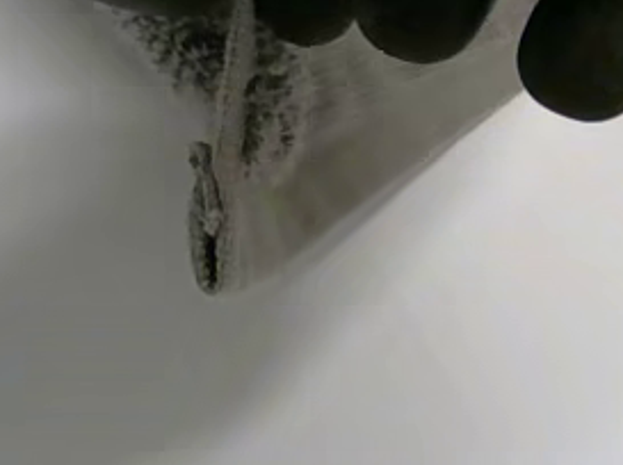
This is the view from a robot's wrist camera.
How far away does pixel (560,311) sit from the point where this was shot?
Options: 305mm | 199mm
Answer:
305mm
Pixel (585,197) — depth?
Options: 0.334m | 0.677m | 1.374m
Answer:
0.334m
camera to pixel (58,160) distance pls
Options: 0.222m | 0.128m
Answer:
0.222m
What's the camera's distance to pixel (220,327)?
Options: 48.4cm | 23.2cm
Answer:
23.2cm
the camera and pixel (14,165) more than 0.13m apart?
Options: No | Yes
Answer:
Yes
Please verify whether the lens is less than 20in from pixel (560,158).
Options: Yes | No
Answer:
Yes
